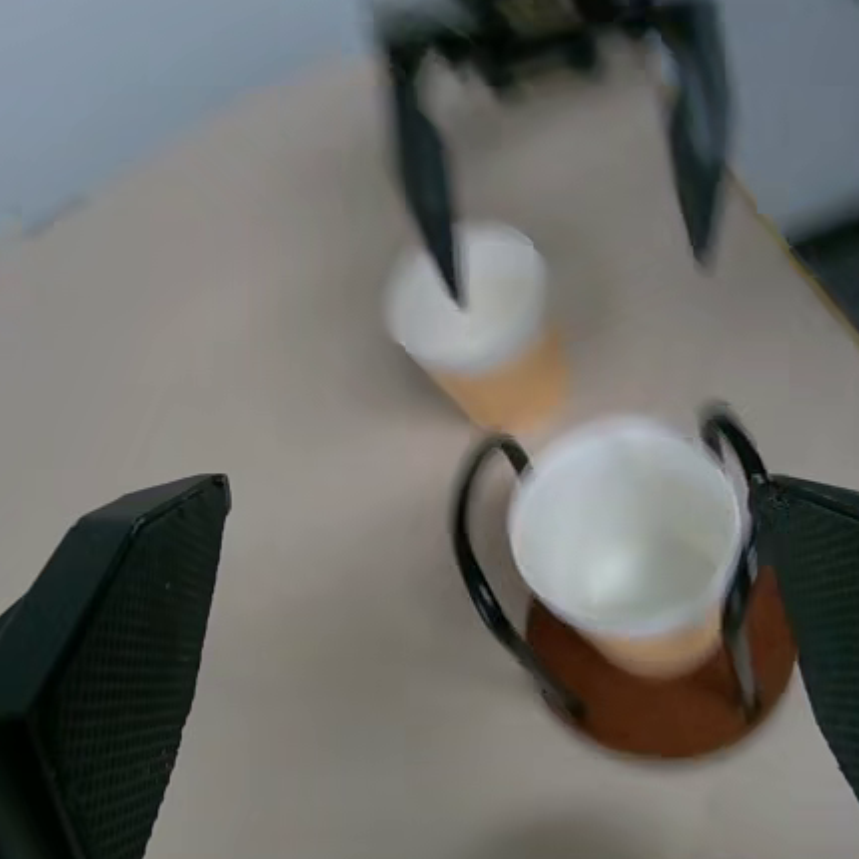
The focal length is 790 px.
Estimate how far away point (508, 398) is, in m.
0.36
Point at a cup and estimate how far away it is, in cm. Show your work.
Pixel: (492, 348)
Endpoints: (401, 343), (546, 315)
Span in the image = √((546 − 401)² + (343 − 315)²) = 148 px
Physical span ≈ 6.0 cm
Distance from the camera = focal length × physical span / span in the image = 790 × 6.0 / 148 = 32.0 cm
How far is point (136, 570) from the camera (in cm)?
7.3
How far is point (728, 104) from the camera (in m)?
0.21
